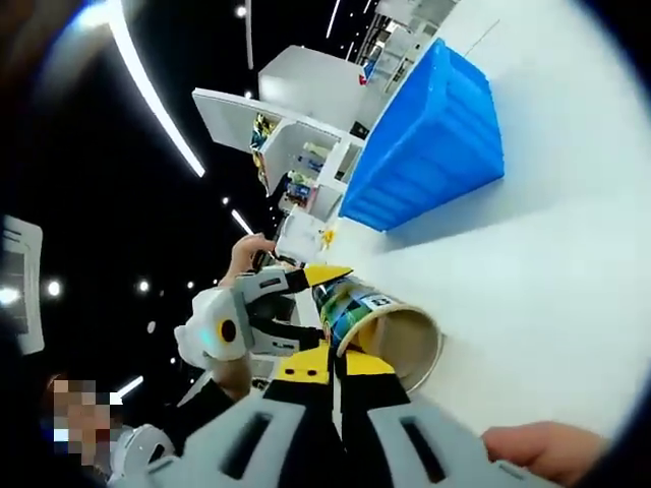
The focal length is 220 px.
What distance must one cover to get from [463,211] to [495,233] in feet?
0.152

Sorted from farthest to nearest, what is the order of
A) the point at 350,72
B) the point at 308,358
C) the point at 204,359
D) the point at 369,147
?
1. the point at 350,72
2. the point at 369,147
3. the point at 204,359
4. the point at 308,358

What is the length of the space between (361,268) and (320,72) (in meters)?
3.335

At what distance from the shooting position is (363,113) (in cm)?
245.0

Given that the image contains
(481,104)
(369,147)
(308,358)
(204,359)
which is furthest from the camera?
(369,147)

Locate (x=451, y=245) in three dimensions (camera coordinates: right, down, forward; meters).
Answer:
(0.092, 0.000, 0.155)

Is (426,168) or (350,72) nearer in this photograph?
(426,168)

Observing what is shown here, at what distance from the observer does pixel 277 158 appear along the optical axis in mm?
1297

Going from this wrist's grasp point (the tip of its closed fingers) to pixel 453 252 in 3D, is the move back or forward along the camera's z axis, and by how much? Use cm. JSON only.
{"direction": "forward", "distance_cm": 2.2}

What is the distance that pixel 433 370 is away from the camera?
0.370 ft

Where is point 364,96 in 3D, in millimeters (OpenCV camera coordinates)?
(379, -1993, 2348)

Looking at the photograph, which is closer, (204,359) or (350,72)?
(204,359)

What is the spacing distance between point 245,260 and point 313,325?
32.1cm

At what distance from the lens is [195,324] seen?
0.545ft

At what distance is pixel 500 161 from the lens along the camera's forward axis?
0.111 metres

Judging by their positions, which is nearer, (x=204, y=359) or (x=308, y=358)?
(x=308, y=358)

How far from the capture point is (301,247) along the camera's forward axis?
47.07 inches

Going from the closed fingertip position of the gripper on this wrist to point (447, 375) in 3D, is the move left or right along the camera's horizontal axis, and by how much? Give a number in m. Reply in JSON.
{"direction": "right", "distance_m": 0.056}

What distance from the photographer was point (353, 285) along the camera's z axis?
0.584 ft

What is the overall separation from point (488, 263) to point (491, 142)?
87 millimetres

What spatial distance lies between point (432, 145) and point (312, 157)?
4.546 feet

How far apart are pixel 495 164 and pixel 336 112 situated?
9.514ft

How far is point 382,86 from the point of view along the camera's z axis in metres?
2.110

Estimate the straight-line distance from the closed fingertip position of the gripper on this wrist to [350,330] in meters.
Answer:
0.024

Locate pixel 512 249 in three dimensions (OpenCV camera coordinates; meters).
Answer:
(0.101, 0.003, 0.093)

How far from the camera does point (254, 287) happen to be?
226 mm

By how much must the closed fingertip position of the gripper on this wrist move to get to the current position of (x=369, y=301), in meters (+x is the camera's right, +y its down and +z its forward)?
(0.009, -0.020, 0.001)
